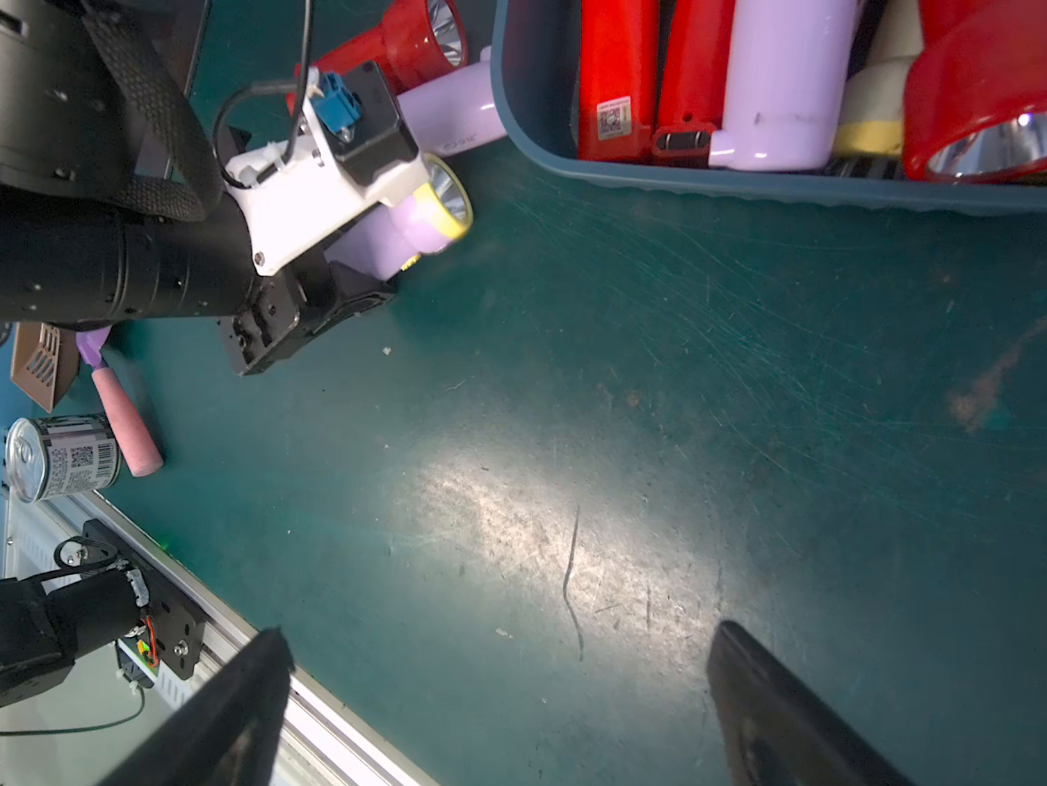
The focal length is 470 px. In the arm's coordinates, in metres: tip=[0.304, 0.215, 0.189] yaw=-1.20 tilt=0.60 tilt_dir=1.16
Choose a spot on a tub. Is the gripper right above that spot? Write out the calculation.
Tub: at (828, 189)
Spot straight below the gripper: (629, 486)
Offset right in the image ≈ 0.073 m
Offset up in the image ≈ 0.115 m
Image right, in the arm's axes = (cos(yaw), sin(yaw)) = (cos(-1.20), sin(-1.20)) = (0.362, -0.932)
Image up, in the arm's axes = (-sin(yaw), cos(yaw)) = (0.932, 0.362)
Move = offset right * image right + offset up * image up = 0.073 * (0.362, -0.932) + 0.115 * (0.932, 0.362) = (0.134, -0.026) m
Goal = tip + move = (0.304, 0.215) + (0.134, -0.026) = (0.438, 0.189) m
Distance to move = sqrt(0.134^2 + (-0.026)^2) = 0.136 m
Lined up (within 0.02 m)? 0.136 >= 0.02, so no
